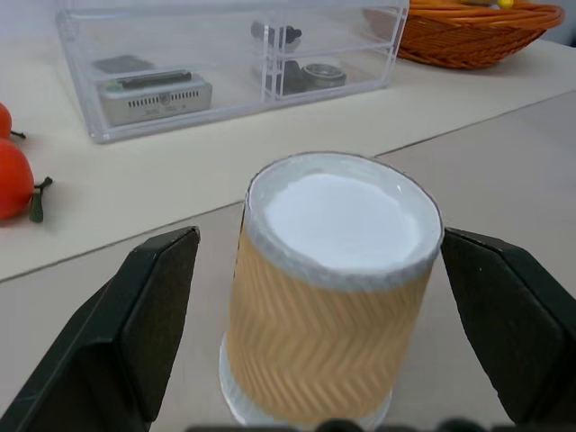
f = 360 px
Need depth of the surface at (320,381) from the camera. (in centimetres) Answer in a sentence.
The camera depth at the surface at (320,381) is 9.9 centimeters.
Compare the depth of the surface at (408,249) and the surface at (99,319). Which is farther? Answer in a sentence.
As for the surface at (408,249) and the surface at (99,319), the farther away is the surface at (408,249).
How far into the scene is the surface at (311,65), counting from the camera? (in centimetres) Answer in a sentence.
The camera is separated from the surface at (311,65) by 33.5 centimeters.
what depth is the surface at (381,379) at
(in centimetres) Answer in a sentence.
The image puts the surface at (381,379) at a depth of 10.6 centimeters.
